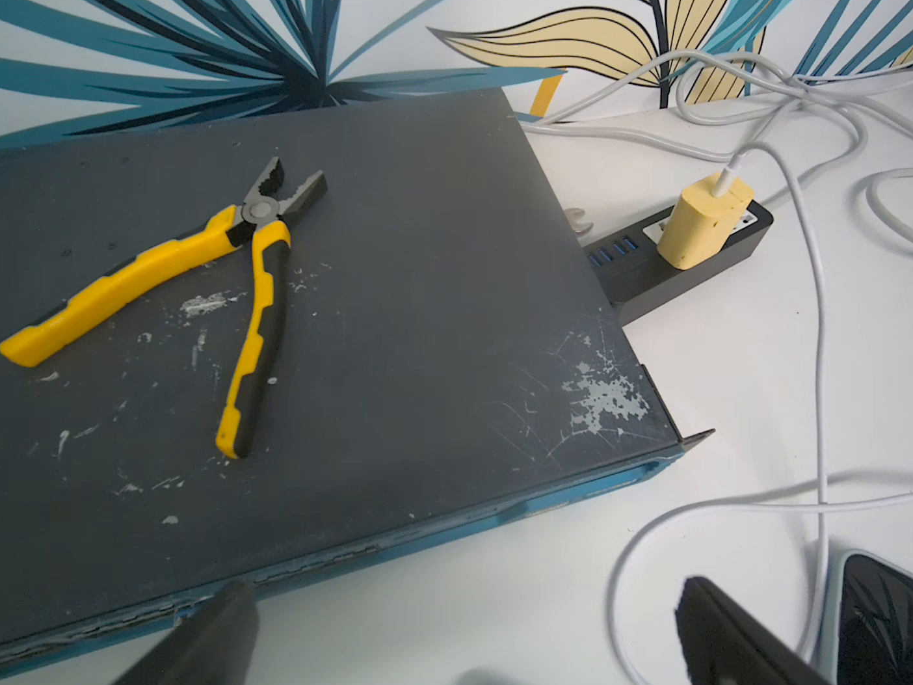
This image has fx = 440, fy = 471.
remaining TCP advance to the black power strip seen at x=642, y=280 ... 206 mm.
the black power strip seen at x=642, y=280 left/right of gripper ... Right.
